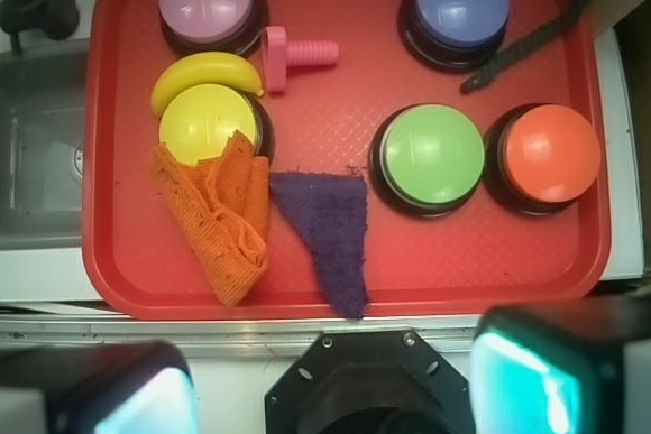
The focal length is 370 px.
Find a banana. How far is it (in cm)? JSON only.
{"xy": [204, 74], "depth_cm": 26.4}
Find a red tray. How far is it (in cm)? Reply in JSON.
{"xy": [491, 273], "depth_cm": 29.2}
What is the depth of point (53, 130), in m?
0.291
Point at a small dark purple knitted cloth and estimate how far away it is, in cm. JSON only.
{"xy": [328, 228], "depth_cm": 27.4}
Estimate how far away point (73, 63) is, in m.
0.293
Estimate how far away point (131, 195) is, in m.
0.287
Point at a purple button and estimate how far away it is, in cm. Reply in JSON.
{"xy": [454, 5], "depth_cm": 26.1}
